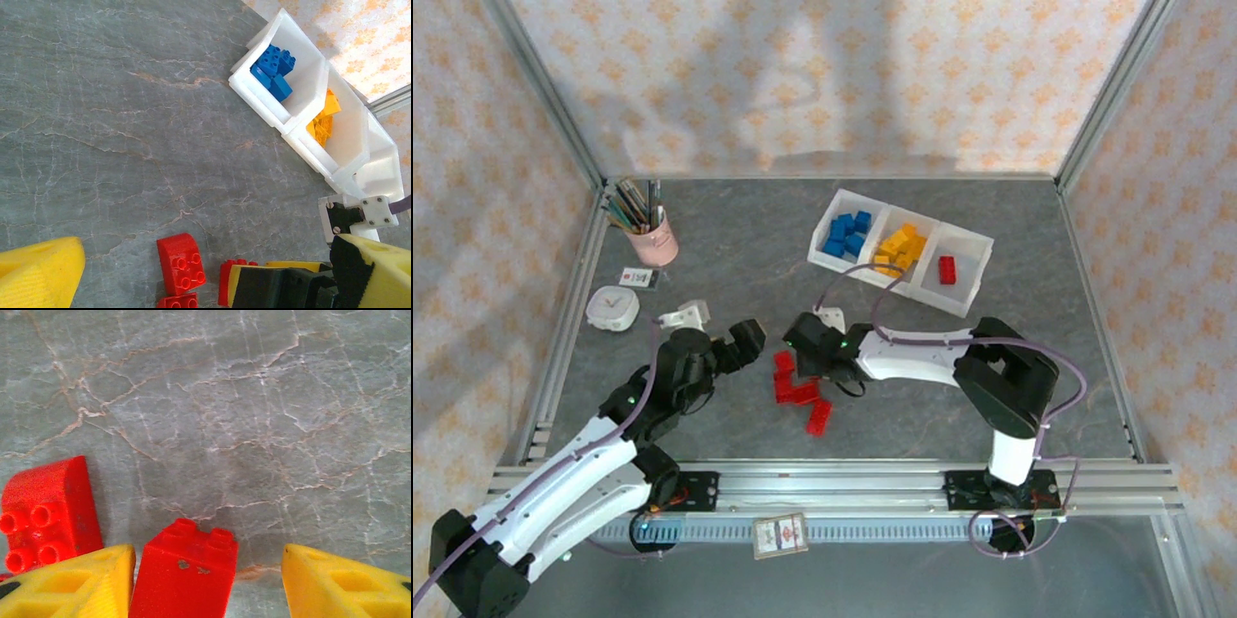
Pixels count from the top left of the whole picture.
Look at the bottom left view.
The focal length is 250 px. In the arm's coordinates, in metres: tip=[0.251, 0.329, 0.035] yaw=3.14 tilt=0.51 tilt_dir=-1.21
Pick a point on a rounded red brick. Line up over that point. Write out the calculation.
Rounded red brick: pixel (48, 508)
Going straight down, the gripper lands at: (208, 556)
Gap right in the image ~ -0.064 m
Gap up in the image ~ 0.017 m
Image right, in the arm's axes = (cos(yaw), sin(yaw)) = (cos(3.14), sin(3.14)) = (-1.000, 0.002)
Image up, in the arm's axes = (-sin(yaw), cos(yaw)) = (-0.002, -1.000)
Move = gap right * image right + gap up * image up = -0.064 * (-1.000, 0.002) + 0.017 * (-0.002, -1.000) = (0.064, -0.017) m
Target = tip + move = (0.251, 0.329) + (0.064, -0.017) = (0.315, 0.312) m
Distance to move = sqrt(0.064**2 + (-0.017)**2) = 0.066 m
Lined up already (within 0.02 m)? 0.066 >= 0.02, so no
